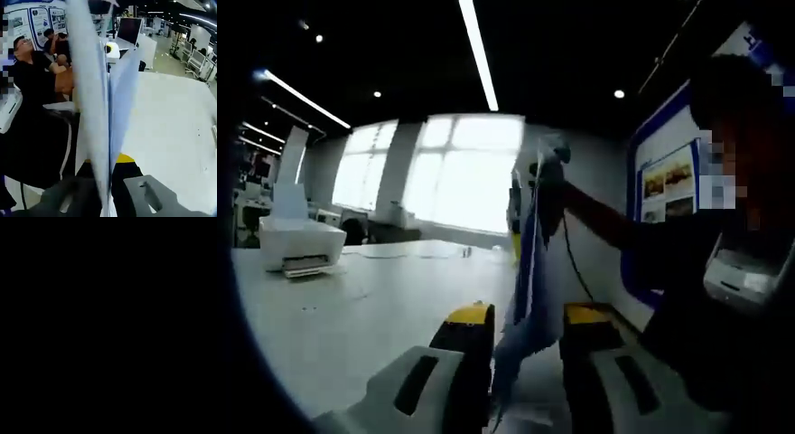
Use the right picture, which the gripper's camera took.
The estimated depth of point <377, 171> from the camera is 2.61 metres.
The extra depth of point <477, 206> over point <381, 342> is 2.27 metres.
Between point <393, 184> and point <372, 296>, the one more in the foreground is point <372, 296>.
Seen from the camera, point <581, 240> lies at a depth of 2.30 metres.
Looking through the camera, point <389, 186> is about 2.58 metres away.
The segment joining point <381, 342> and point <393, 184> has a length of 3.08 metres.
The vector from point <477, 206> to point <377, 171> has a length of 2.06 metres.
